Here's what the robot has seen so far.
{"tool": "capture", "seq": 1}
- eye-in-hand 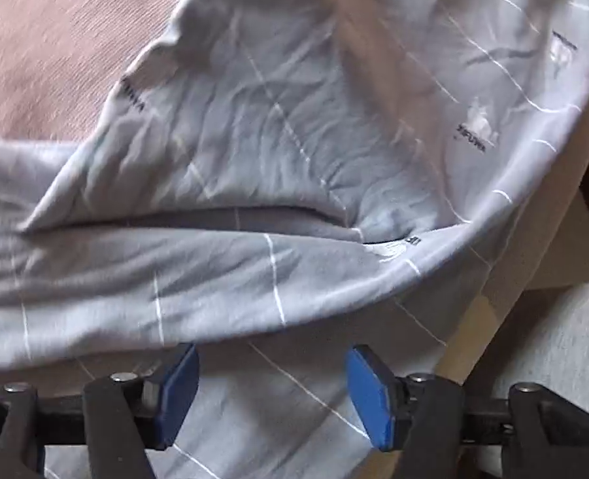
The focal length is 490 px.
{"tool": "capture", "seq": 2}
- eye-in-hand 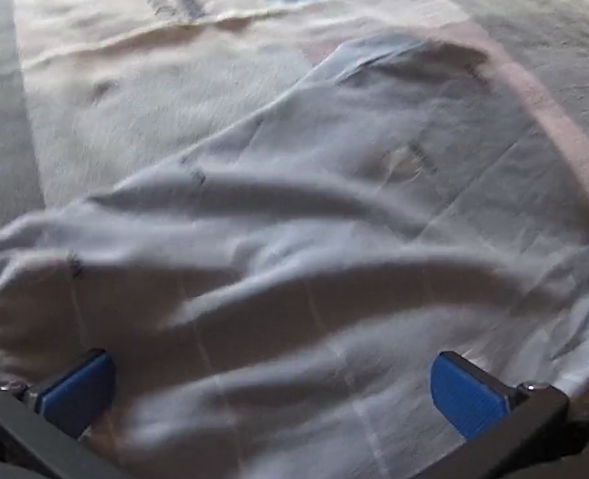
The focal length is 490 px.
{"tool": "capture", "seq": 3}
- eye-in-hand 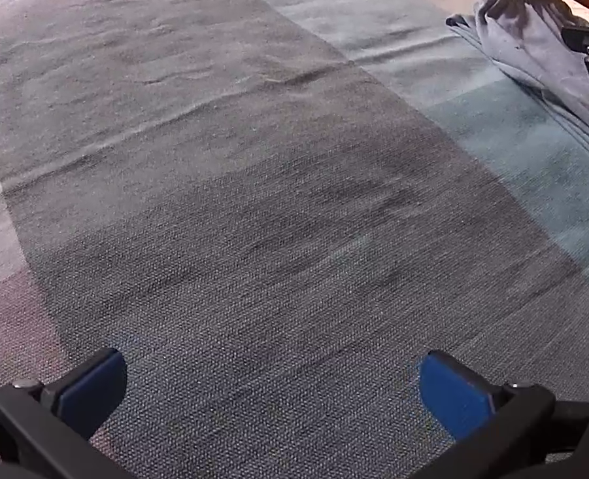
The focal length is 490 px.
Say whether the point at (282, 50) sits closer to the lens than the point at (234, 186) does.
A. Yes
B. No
B. No
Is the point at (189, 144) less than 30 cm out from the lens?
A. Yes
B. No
A. Yes
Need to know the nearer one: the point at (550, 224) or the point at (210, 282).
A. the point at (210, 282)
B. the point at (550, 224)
A. the point at (210, 282)
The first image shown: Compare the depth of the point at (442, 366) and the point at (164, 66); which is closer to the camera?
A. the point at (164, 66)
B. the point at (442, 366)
A. the point at (164, 66)
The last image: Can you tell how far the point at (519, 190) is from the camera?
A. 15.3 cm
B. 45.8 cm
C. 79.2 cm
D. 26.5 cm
D. 26.5 cm
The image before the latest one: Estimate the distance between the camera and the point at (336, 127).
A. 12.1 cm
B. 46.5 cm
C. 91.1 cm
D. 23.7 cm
D. 23.7 cm
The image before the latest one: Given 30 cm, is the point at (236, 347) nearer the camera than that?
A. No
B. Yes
B. Yes
